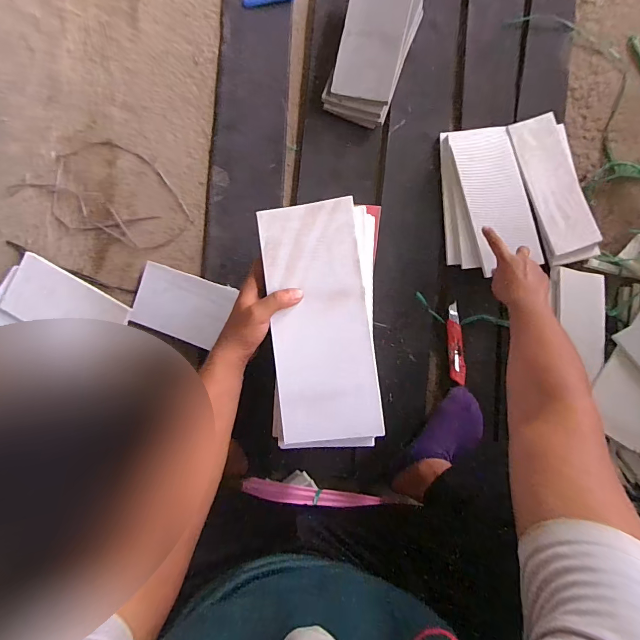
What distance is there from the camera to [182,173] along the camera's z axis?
0.840 meters

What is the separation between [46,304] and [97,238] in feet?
0.583

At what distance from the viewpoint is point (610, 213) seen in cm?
78.3

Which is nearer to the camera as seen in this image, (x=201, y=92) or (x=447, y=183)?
(x=447, y=183)

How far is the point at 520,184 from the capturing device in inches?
29.25

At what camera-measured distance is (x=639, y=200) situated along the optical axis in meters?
0.754

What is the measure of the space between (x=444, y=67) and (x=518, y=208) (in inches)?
14.07

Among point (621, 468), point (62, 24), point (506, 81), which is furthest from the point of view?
point (62, 24)

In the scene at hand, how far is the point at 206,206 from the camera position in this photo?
32.99 inches

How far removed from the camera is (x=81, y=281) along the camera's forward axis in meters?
0.793

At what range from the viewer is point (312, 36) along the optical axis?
84.5cm

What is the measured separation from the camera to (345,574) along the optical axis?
0.413 m

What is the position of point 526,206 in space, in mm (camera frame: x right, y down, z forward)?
(404, -222, 733)

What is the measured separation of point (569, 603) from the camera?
0.795ft

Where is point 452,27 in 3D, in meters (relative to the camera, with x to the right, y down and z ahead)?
(0.281, -0.622, 0.794)

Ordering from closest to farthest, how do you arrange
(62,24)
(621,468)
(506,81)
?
(621,468), (506,81), (62,24)

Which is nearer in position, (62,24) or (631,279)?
(631,279)

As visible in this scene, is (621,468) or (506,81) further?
(506,81)

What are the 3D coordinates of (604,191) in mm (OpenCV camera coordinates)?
(600, -270, 789)

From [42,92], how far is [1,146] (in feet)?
0.508

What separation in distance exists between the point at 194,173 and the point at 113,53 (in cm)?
34.5

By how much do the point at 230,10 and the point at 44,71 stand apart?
1.481ft

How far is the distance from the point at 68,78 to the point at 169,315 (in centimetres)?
60.6
